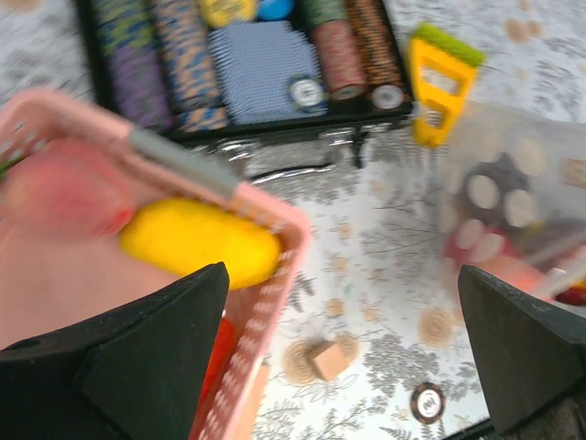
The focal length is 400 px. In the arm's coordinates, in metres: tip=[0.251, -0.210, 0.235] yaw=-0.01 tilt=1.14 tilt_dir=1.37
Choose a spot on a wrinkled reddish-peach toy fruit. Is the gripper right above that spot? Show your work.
Wrinkled reddish-peach toy fruit: pixel (66, 196)
Where the gripper would land: (246, 295)
Gap right in the picture: about -0.127 m
Gap up in the picture: about 0.055 m
Picture right, in the arm's axes = (cos(yaw), sin(yaw)) = (cos(-0.01), sin(-0.01)) = (1.000, -0.010)
Picture up, in the arm's axes = (-sin(yaw), cos(yaw)) = (0.010, 1.000)
Move = gap right * picture right + gap up * picture up = -0.127 * (1.000, -0.010) + 0.055 * (0.010, 1.000) = (-0.126, 0.056) m
Target = tip + move = (0.251, -0.210) + (-0.126, 0.056) = (0.125, -0.154) m
Length of the move = sqrt((-0.126)^2 + 0.056^2) = 0.138 m
Lined up (within 0.02 m)? 0.138 >= 0.02, so no
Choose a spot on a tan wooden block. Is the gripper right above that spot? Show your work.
Tan wooden block: pixel (327, 357)
Where the gripper would land: (246, 295)
Gap right in the picture: about 0.070 m
Gap up in the picture: about -0.053 m
Picture right, in the arm's axes = (cos(yaw), sin(yaw)) = (cos(-0.01), sin(-0.01)) = (1.000, -0.010)
Picture up, in the arm's axes = (-sin(yaw), cos(yaw)) = (0.010, 1.000)
Move = gap right * picture right + gap up * picture up = 0.070 * (1.000, -0.010) + (-0.053) * (0.010, 1.000) = (0.069, -0.054) m
Target = tip + move = (0.251, -0.210) + (0.069, -0.054) = (0.320, -0.264) m
Length of the move = sqrt(0.069^2 + (-0.054)^2) = 0.088 m
Lined up (within 0.02 m)? 0.088 >= 0.02, so no
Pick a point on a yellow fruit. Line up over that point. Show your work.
Yellow fruit: pixel (181, 234)
Where the gripper would land: (246, 295)
Gap right in the picture: about -0.057 m
Gap up in the picture: about 0.041 m
Picture right, in the arm's axes = (cos(yaw), sin(yaw)) = (cos(-0.01), sin(-0.01)) = (1.000, -0.010)
Picture up, in the arm's axes = (-sin(yaw), cos(yaw)) = (0.010, 1.000)
Move = gap right * picture right + gap up * picture up = -0.057 * (1.000, -0.010) + 0.041 * (0.010, 1.000) = (-0.057, 0.042) m
Target = tip + move = (0.251, -0.210) + (-0.057, 0.042) = (0.194, -0.168) m
Length of the move = sqrt((-0.057)^2 + 0.042^2) = 0.071 m
Lined up before moving (within 0.02 m)? 0.071 >= 0.02, so no
